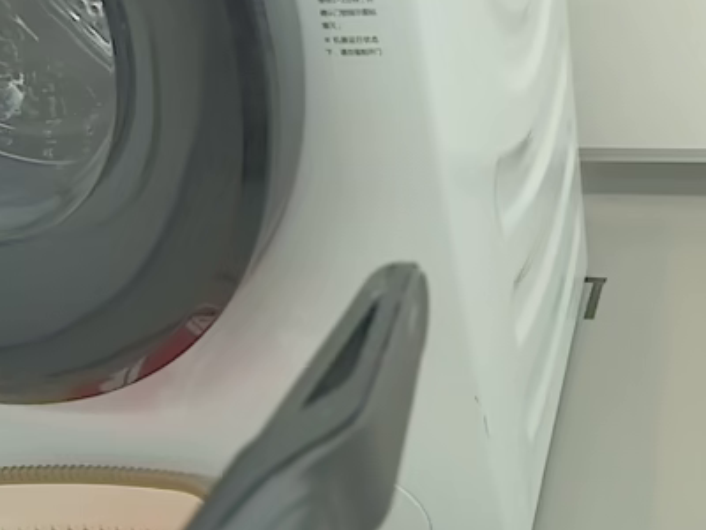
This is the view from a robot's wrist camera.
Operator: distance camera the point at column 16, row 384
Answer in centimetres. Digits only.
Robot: 57.4
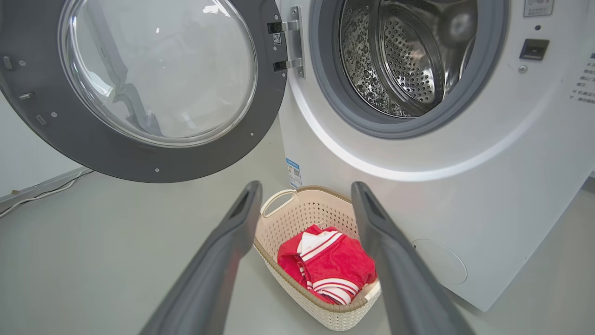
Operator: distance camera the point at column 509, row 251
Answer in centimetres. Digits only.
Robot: 33.0
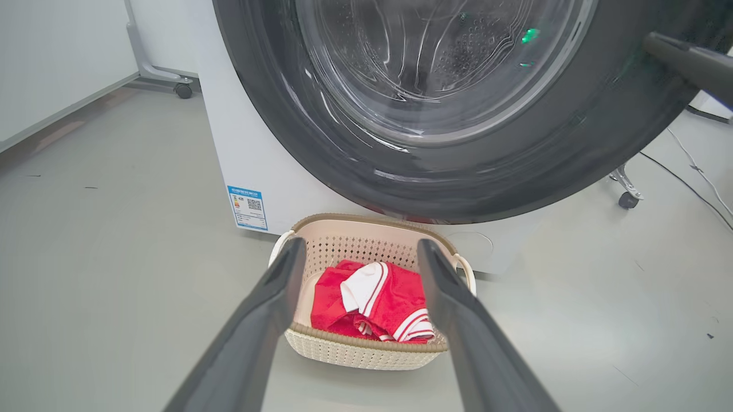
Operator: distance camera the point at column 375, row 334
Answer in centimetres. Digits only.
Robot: 39.5
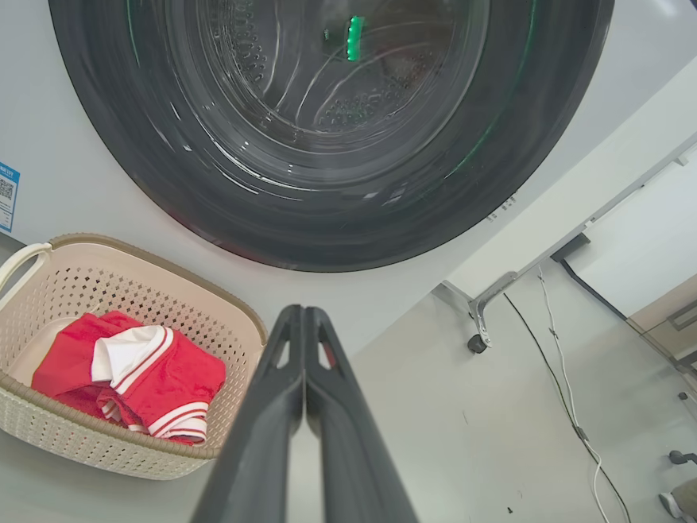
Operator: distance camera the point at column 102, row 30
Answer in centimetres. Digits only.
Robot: 34.0
